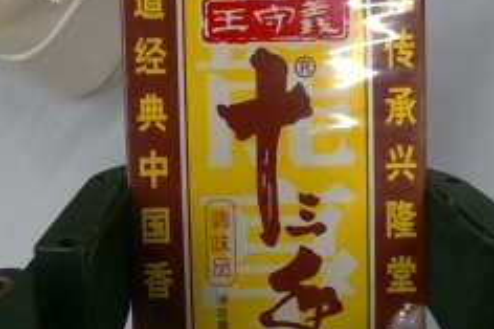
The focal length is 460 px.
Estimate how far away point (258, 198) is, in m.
0.081
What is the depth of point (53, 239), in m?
0.066
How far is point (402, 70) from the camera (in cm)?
7.9
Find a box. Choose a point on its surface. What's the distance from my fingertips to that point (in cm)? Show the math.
Where the fingertips would meet: pixel (263, 202), depth ≈ 11.4 cm
Box: pixel (275, 5), depth ≈ 7.9 cm
Ahead = object depth − fingertip depth = 7.9 − 11.4 = -3.5 cm
Right of the fingertips ≈ -0.1 cm
Down from the fingertips ≈ -3.6 cm
Distance = √(ahead² + right² + down²) = √((-3.5)² + (-0.1)² + (-3.6)²) = 5.0 cm
